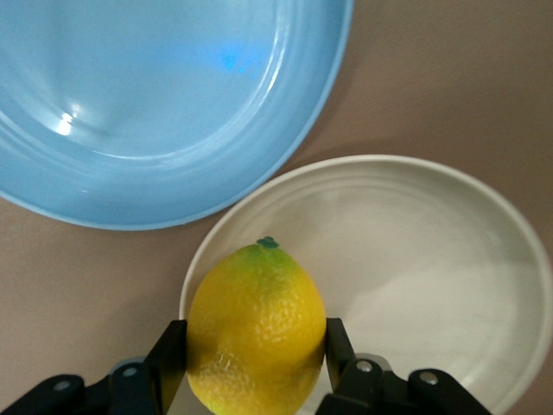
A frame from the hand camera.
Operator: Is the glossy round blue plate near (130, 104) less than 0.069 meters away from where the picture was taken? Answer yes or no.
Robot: No
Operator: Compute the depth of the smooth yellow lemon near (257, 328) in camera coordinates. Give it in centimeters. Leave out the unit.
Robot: 12.4
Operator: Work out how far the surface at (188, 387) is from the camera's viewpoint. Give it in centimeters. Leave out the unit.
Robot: 21.6
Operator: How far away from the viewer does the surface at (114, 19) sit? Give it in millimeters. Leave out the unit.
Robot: 147
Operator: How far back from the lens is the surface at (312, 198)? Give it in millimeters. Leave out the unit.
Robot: 170
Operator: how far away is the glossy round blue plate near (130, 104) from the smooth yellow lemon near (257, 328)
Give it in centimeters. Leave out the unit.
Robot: 11.9
